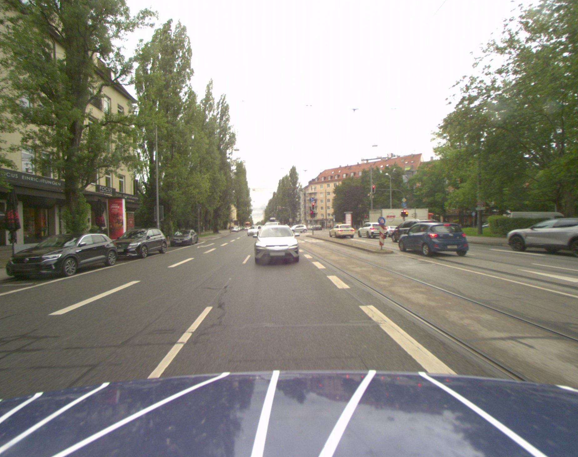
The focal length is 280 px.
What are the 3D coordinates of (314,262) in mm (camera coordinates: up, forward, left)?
(-1402, 11853, -1014)

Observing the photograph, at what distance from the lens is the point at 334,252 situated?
51.1 ft

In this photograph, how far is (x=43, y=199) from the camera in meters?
21.6

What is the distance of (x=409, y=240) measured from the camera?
14.1 metres

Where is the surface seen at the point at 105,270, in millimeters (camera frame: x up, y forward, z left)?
(-1790, 11582, 7748)

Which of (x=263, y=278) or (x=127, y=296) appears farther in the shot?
(x=263, y=278)

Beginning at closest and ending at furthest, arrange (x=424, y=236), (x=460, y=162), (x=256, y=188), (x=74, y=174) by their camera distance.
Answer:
(x=424, y=236), (x=74, y=174), (x=460, y=162), (x=256, y=188)

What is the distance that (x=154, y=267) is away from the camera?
1218cm

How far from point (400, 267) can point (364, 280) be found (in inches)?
104

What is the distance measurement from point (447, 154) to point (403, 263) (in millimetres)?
59848

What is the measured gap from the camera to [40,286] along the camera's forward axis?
8636 mm

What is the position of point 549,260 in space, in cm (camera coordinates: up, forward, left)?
(-128, 1174, -1030)

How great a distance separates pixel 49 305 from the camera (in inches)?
250

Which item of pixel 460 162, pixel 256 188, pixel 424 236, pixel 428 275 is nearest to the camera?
pixel 428 275

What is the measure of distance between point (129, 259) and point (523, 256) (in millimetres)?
20061

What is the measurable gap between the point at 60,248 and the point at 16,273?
2.52 meters

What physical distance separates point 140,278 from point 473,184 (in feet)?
131

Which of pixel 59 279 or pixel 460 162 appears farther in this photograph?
pixel 460 162

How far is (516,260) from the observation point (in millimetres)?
11794

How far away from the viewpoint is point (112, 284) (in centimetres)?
867

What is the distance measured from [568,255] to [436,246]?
267 inches

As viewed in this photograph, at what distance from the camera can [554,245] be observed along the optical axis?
13027 millimetres

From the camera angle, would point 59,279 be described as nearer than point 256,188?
Yes
